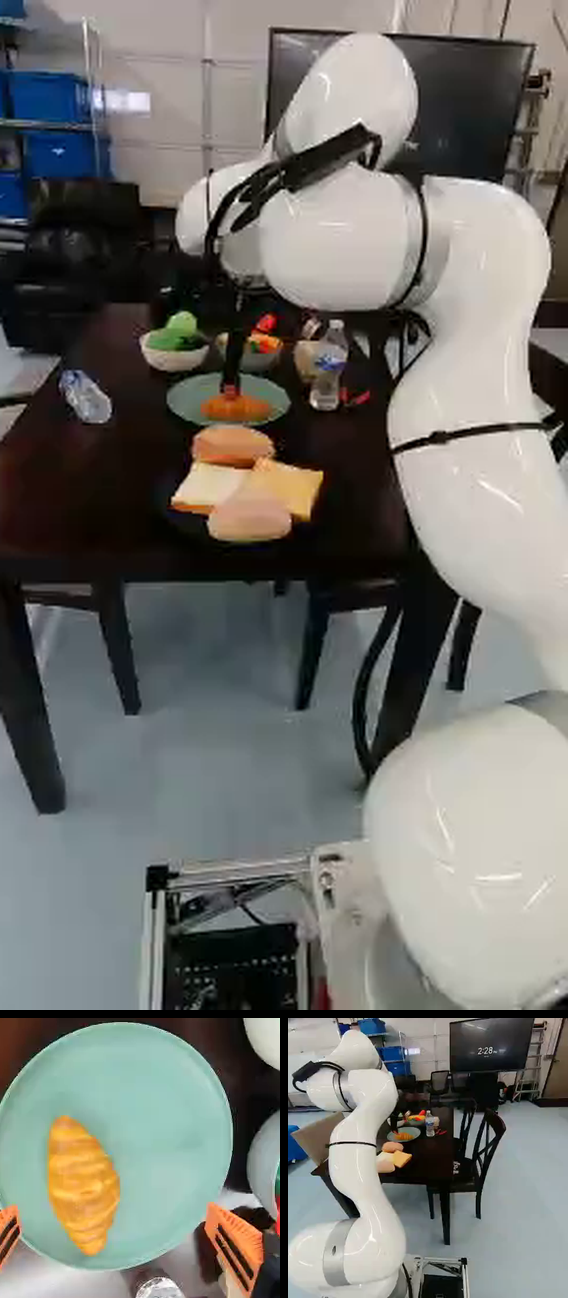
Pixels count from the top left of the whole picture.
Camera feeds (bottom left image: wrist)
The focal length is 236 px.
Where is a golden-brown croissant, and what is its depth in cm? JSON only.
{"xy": [84, 1185], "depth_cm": 20.2}
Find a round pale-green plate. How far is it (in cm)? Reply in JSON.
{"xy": [168, 1115], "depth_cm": 24.9}
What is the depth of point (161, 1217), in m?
0.280
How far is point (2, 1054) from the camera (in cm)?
19.6
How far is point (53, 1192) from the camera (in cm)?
20.5
